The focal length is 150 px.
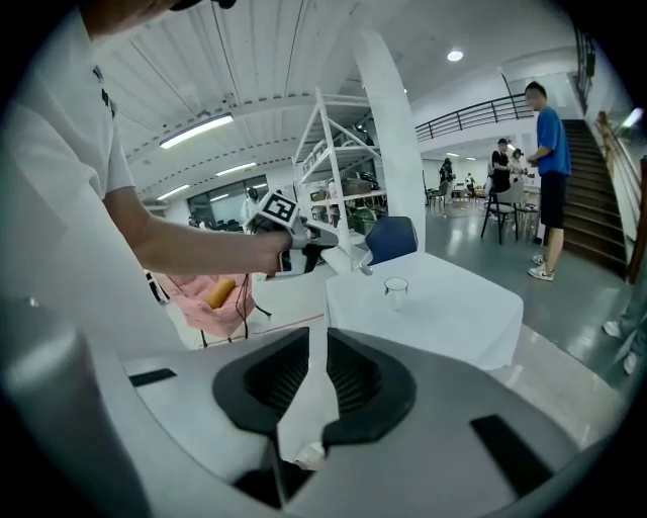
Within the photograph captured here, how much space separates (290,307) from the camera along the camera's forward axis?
70.57 inches

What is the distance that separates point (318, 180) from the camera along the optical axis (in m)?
2.62

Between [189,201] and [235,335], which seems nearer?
[235,335]

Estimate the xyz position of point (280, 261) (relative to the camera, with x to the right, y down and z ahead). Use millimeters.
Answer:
(-79, 8, 276)

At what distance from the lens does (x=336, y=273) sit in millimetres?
2344

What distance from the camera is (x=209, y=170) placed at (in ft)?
13.69

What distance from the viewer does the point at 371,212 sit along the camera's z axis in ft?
4.77

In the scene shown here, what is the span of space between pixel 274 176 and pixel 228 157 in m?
1.70

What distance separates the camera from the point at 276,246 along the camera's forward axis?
0.27 m

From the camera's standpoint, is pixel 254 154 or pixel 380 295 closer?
pixel 380 295

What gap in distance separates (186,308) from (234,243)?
135.2cm

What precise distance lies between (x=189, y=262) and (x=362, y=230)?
4.961 ft

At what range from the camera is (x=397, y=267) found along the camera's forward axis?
755 millimetres

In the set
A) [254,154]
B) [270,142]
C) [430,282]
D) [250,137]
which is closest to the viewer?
[430,282]

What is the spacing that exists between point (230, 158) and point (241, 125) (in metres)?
1.89

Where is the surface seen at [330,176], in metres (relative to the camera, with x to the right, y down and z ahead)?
(0.116, -1.394, 2.446)

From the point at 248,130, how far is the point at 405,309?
431.5 centimetres

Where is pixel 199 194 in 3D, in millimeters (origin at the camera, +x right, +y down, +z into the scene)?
(-4641, -2353, 4564)

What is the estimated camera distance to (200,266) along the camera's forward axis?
22.1cm

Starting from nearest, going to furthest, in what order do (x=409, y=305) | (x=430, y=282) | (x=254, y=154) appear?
(x=409, y=305) < (x=430, y=282) < (x=254, y=154)

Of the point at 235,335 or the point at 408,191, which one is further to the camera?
the point at 235,335

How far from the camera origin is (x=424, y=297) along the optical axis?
51.2 centimetres

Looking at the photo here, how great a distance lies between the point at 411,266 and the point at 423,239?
2.416ft
